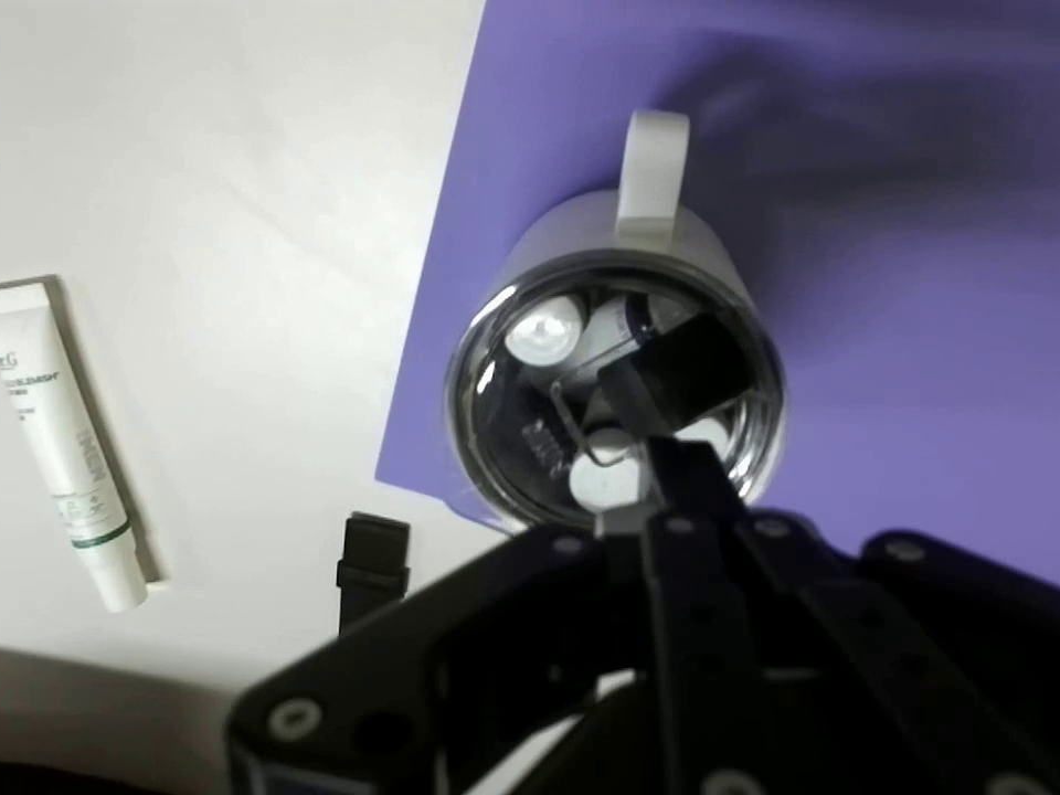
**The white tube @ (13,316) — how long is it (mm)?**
142 millimetres

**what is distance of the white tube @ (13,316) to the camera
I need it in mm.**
312 millimetres

